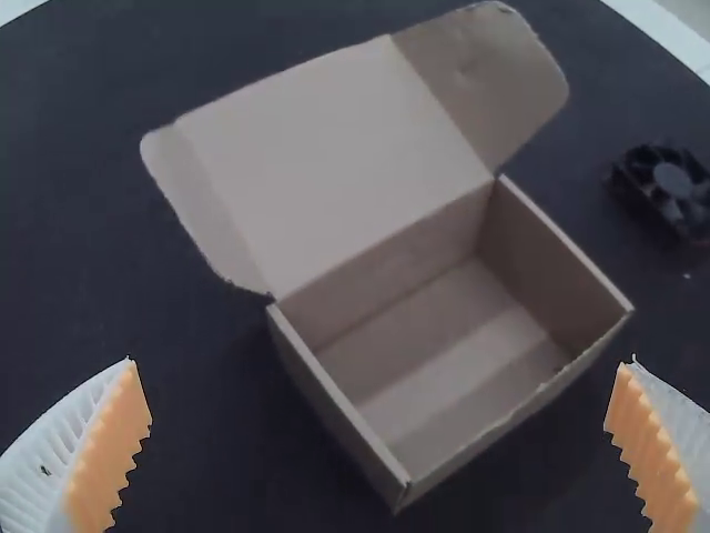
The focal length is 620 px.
(1) What's the z-distance of point column 292, row 98 from the camera? Reply in plain English.
Solution: In camera coordinates, point column 292, row 98 has a depth of 36.4 centimeters.
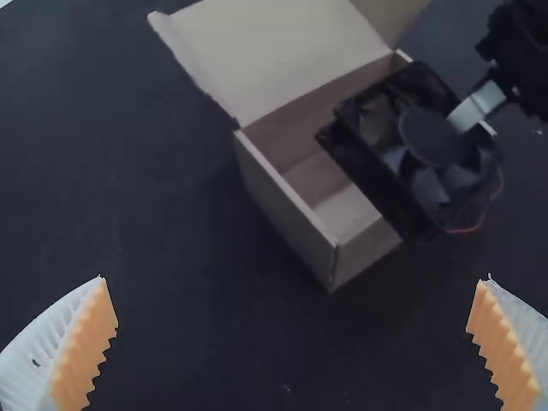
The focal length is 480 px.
(2) What's the z-distance of point column 39, row 30 from the camera? Reply in plain English.
Solution: In camera coordinates, point column 39, row 30 has a depth of 60.4 centimeters.
